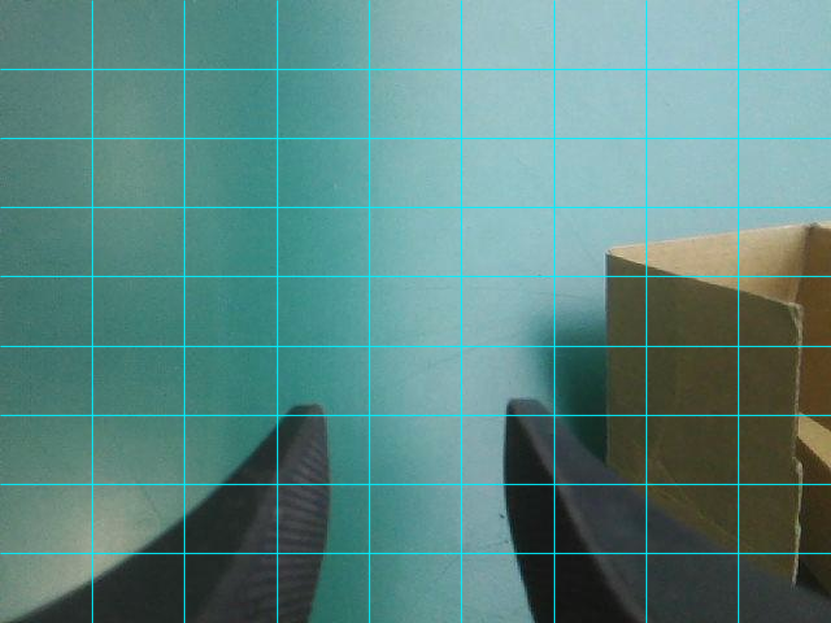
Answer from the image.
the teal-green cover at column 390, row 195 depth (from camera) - 40.9 centimetres
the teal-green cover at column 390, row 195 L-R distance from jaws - left 1.2 centimetres
